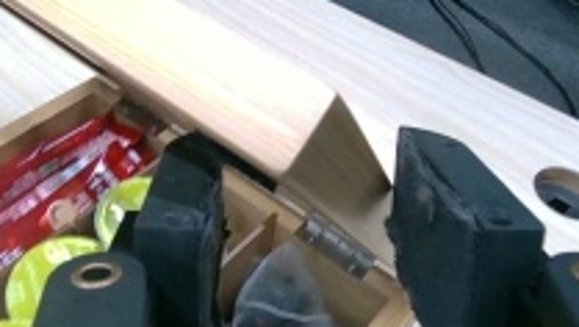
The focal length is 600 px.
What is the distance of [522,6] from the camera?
1.860 meters

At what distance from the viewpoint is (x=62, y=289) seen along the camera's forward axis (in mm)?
65

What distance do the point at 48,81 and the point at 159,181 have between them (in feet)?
1.393

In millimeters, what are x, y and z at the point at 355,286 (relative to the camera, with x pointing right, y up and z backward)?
(30, -57, -284)

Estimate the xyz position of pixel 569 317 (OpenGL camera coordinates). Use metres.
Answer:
(0.028, -0.016, -0.064)

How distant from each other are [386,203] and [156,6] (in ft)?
0.190

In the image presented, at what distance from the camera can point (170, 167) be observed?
8.8 centimetres

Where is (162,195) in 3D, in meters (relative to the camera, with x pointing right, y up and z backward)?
(-0.017, -0.004, -0.080)

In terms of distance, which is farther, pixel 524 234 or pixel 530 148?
pixel 530 148

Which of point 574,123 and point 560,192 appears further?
point 574,123

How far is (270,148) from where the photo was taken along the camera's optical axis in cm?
7.6

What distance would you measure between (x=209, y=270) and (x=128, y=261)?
0.011 meters

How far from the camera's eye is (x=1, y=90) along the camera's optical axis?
1.487 feet

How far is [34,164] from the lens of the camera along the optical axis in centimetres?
31.4

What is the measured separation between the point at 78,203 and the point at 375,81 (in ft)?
0.955

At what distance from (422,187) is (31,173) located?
27.0 centimetres

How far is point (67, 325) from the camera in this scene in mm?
60

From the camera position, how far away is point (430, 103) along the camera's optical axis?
0.493 meters

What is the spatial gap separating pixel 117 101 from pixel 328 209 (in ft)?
0.915

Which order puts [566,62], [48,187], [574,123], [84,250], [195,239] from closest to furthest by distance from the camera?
[195,239]
[84,250]
[48,187]
[574,123]
[566,62]

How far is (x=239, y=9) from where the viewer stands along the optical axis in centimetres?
56.3

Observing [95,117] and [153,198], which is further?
[95,117]

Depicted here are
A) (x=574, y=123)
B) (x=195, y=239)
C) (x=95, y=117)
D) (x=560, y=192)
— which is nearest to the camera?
(x=195, y=239)
